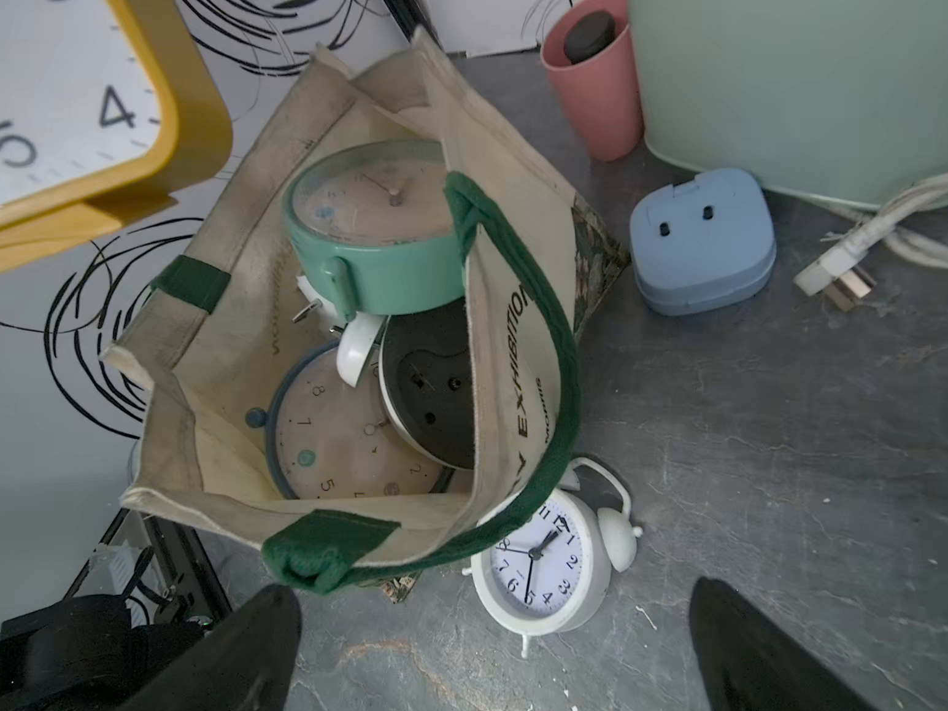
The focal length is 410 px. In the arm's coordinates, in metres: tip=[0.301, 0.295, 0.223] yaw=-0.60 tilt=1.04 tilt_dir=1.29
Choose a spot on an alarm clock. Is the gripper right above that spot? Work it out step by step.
Alarm clock: at (544, 574)
Going straight down, the gripper lands at: (649, 606)
Offset right in the image ≈ -0.059 m
Offset up in the image ≈ 0.017 m
Image right, in the arm's axes = (cos(yaw), sin(yaw)) = (cos(-0.60), sin(-0.60)) = (0.825, -0.565)
Image up, in the arm's axes = (-sin(yaw), cos(yaw)) = (0.565, 0.825)
Move = offset right × image right + offset up × image up = -0.059 × (0.825, -0.565) + 0.017 × (0.565, 0.825) = (-0.039, 0.047) m
Goal = tip + move = (0.301, 0.295) + (-0.039, 0.047) = (0.262, 0.342) m
Distance to move = √((-0.039)² + 0.047²) = 0.061 m
Lined up (within 0.02 m)? 0.061 ≥ 0.02, so no
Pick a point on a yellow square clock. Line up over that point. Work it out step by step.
Yellow square clock: at (73, 118)
Going straight down, the gripper lands at: (649, 606)
Offset right in the image ≈ -0.083 m
Offset up in the image ≈ 0.105 m
Image right, in the arm's axes = (cos(yaw), sin(yaw)) = (cos(-0.60), sin(-0.60)) = (0.825, -0.565)
Image up, in the arm's axes = (-sin(yaw), cos(yaw)) = (0.565, 0.825)
Move = offset right × image right + offset up × image up = -0.083 × (0.825, -0.565) + 0.105 × (0.565, 0.825) = (-0.009, 0.134) m
Goal = tip + move = (0.301, 0.295) + (-0.009, 0.134) = (0.292, 0.429) m
Distance to move = √((-0.009)² + 0.134²) = 0.134 m
Lined up already (within 0.02 m)? 0.134 ≥ 0.02, so no
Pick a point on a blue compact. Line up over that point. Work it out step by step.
Blue compact: at (704, 236)
Going straight down, the gripper lands at: (649, 606)
Offset right in the image ≈ 0.080 m
Offset up in the image ≈ 0.213 m
Image right, in the arm's axes = (cos(yaw), sin(yaw)) = (cos(-0.60), sin(-0.60)) = (0.825, -0.565)
Image up, in the arm's axes = (-sin(yaw), cos(yaw)) = (0.565, 0.825)
Move = offset right × image right + offset up × image up = 0.080 × (0.825, -0.565) + 0.213 × (0.565, 0.825) = (0.186, 0.131) m
Goal = tip + move = (0.301, 0.295) + (0.186, 0.131) = (0.487, 0.426) m
Distance to move = √(0.186² + 0.131²) = 0.228 m
Lined up already (within 0.02 m)? 0.228 ≥ 0.02, so no
